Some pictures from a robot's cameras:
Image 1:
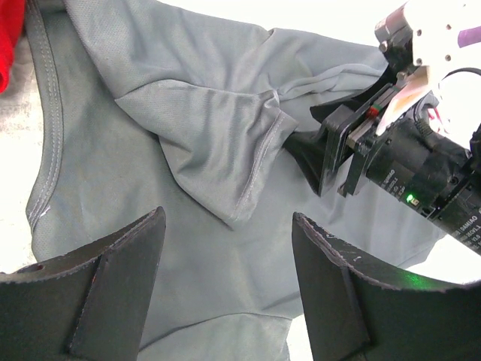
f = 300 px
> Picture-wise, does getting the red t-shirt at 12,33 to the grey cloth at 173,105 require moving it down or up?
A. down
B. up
A
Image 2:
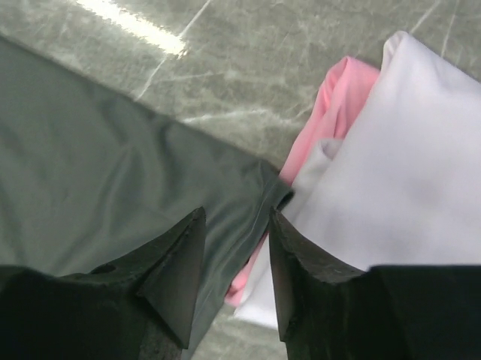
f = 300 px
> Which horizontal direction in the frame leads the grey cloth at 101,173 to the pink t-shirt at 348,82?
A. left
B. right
B
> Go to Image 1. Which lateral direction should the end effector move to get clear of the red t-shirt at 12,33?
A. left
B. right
B
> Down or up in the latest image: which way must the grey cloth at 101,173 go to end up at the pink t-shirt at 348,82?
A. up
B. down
A
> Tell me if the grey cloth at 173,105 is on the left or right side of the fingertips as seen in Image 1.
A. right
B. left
B
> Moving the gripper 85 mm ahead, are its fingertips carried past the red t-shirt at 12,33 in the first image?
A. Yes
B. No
B
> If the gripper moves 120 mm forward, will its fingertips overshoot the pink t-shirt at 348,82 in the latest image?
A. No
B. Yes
B
